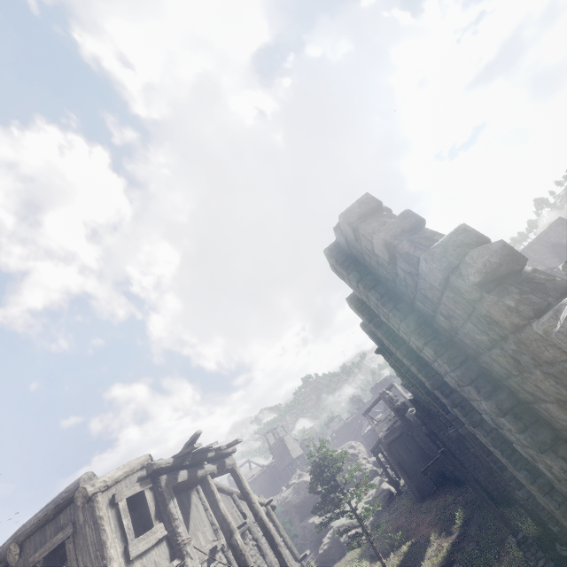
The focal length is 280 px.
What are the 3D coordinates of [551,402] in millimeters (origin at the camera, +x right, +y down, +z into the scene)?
(3759, 1671, 3977)

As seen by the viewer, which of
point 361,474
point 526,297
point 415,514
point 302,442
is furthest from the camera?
point 302,442

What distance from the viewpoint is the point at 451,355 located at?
18.4 ft

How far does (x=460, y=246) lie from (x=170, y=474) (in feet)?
34.4

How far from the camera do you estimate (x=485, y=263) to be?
325 cm

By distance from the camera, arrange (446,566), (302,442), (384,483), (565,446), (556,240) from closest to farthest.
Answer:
(565,446) < (446,566) < (556,240) < (384,483) < (302,442)

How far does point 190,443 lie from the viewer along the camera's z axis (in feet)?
32.8

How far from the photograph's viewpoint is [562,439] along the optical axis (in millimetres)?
4605

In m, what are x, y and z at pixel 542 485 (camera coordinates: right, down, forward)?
(6.83, 5.34, 7.48)

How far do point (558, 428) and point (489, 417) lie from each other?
1387mm

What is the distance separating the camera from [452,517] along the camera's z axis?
18.3m

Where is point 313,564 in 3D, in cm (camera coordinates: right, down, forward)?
(284, 2690, 2711)

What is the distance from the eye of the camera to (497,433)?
8141 mm

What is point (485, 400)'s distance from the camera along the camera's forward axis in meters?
5.16

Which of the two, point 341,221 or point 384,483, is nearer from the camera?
point 341,221

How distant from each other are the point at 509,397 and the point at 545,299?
3.01 meters

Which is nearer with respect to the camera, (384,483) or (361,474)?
(384,483)

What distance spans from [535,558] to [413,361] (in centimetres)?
951

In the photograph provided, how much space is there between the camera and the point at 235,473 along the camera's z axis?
485 inches

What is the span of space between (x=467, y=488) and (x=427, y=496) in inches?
219

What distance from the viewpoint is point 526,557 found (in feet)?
35.9

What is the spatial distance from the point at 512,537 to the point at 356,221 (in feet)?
49.8
